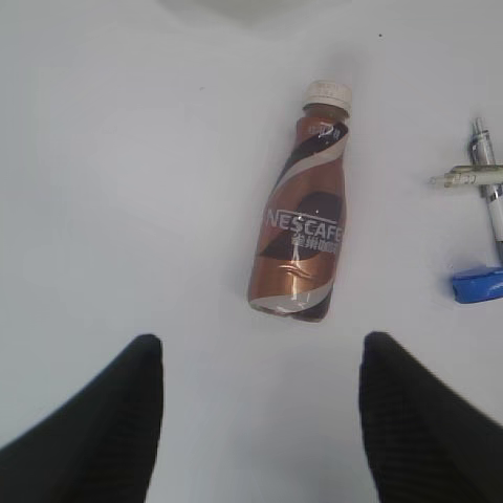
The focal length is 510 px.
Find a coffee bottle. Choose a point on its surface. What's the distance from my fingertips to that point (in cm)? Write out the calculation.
Where the fingertips would meet: at (261, 370), depth ≈ 12.0 cm
Coffee bottle: at (303, 215), depth ≈ 33.8 cm
Forward = object depth − fingertip depth = 33.8 − 12.0 = 21.8 cm
Right of the fingertips ≈ 3.1 cm
Down from the fingertips ≈ -4.4 cm
Total distance = √(forward² + right² + down²) = √(21.8² + 3.1² + (-4.4)²) = 22.5 cm
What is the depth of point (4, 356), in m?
0.386
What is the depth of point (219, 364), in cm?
38.9
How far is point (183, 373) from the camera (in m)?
0.388
